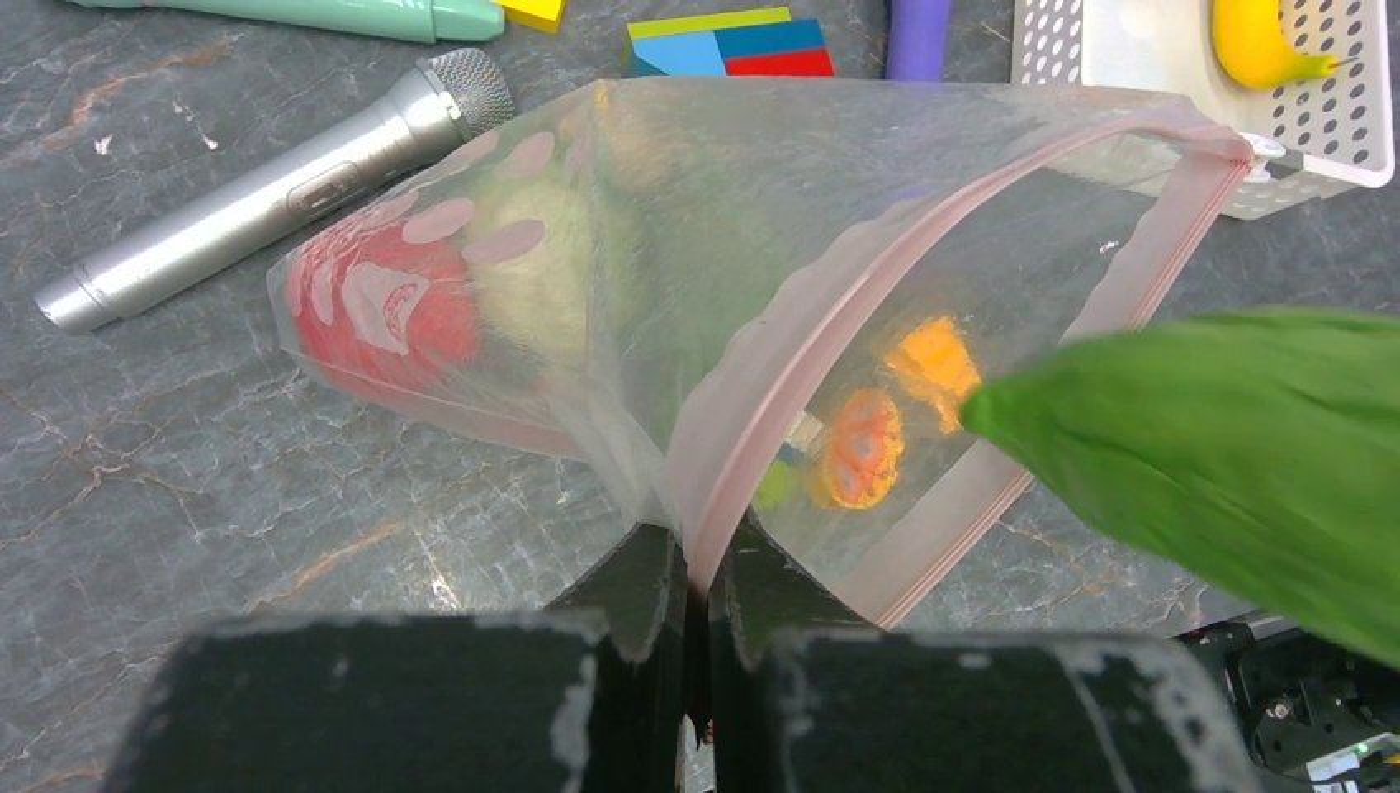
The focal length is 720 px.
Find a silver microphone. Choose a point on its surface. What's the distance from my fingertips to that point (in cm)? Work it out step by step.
Where the fingertips would meet: at (701, 488), depth ≈ 14.9 cm
Silver microphone: at (444, 103), depth ≈ 34.5 cm
Ahead = object depth - fingertip depth = 34.5 - 14.9 = 19.6 cm
Right of the fingertips ≈ -12.7 cm
Down from the fingertips ≈ -16.2 cm
Distance = sqrt(ahead^2 + right^2 + down^2) = sqrt(19.6^2 + (-12.7)^2 + (-16.2)^2) = 28.4 cm
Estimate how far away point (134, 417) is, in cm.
33.5
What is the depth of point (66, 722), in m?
0.310
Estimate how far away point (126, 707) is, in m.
0.315
